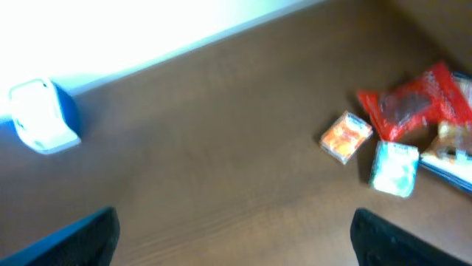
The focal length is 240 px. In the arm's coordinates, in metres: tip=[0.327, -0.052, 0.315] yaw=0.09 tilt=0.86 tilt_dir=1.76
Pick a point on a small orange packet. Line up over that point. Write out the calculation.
Small orange packet: pixel (349, 131)
Going straight down, the gripper lands at: (257, 236)
Gap right in the image ≈ 0.167 m
Gap up in the image ≈ 0.169 m
Image right, in the arm's axes = (cos(yaw), sin(yaw)) = (cos(0.09), sin(0.09)) = (0.996, 0.090)
Image up, in the arm's axes = (-sin(yaw), cos(yaw)) = (-0.090, 0.996)
Move = gap right × image right + gap up × image up = 0.167 × (0.996, 0.090) + 0.169 × (-0.090, 0.996) = (0.151, 0.183) m
Goal = tip + move = (0.327, -0.052) + (0.151, 0.183) = (0.478, 0.131) m
Distance to move = √(0.151² + 0.183²) = 0.237 m
Already lined up (within 0.02 m)? 0.237 ≥ 0.02, so no
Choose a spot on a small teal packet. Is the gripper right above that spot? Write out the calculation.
Small teal packet: pixel (397, 156)
Going straight down, the gripper lands at: (257, 236)
Gap right in the image ≈ 0.228 m
Gap up in the image ≈ 0.118 m
Image right, in the arm's axes = (cos(yaw), sin(yaw)) = (cos(0.09), sin(0.09)) = (0.996, 0.090)
Image up, in the arm's axes = (-sin(yaw), cos(yaw)) = (-0.090, 0.996)
Move = gap right × image right + gap up × image up = 0.228 × (0.996, 0.090) + 0.118 × (-0.090, 0.996) = (0.216, 0.138) m
Goal = tip + move = (0.327, -0.052) + (0.216, 0.138) = (0.543, 0.086) m
Distance to move = √(0.216² + 0.138²) = 0.256 m
Lined up (within 0.02 m)? 0.256 ≥ 0.02, so no
